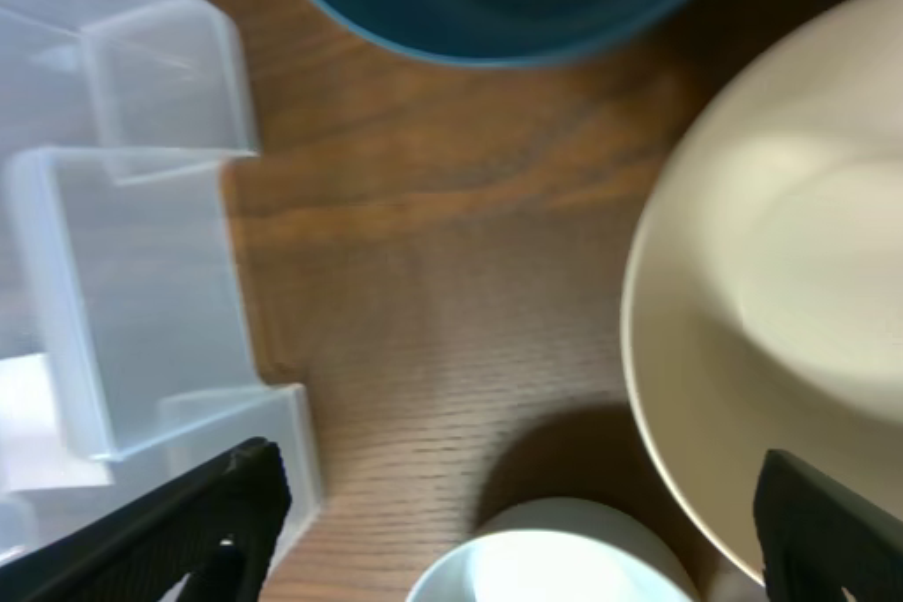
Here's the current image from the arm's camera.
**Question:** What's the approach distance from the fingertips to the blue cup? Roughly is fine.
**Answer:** 16 centimeters in the pointing direction.

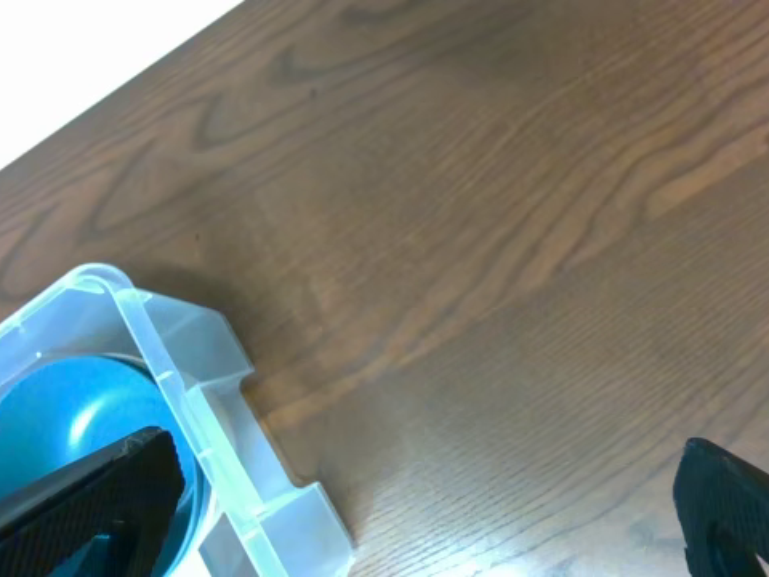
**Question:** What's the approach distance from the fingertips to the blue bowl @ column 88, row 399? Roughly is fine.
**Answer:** 25 centimeters in the pointing direction.

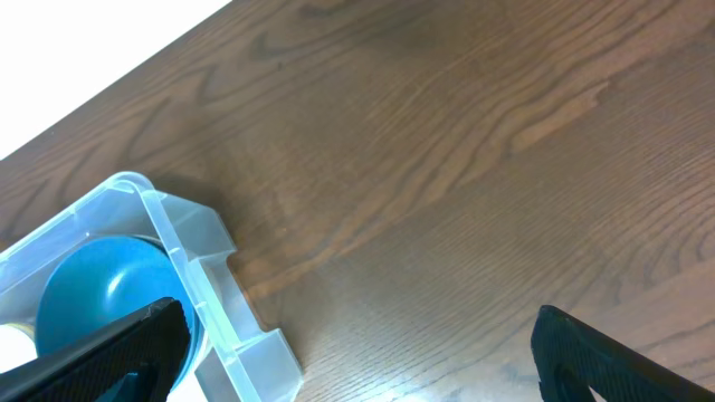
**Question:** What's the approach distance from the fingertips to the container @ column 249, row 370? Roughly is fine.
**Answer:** 14 centimeters in the pointing direction.

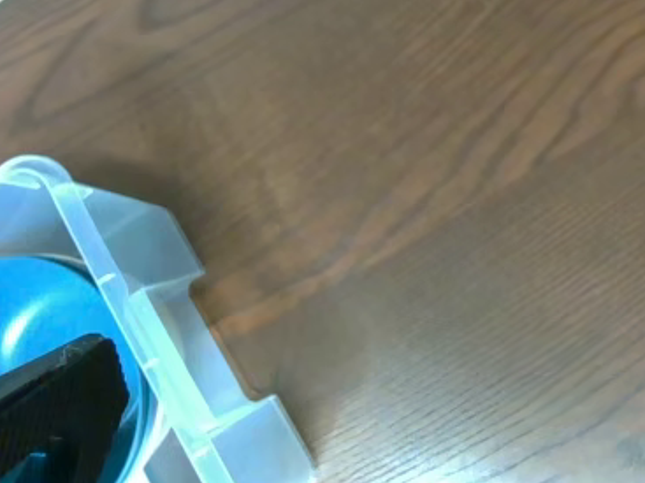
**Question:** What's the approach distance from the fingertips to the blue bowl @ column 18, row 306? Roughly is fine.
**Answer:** 24 centimeters in the pointing direction.

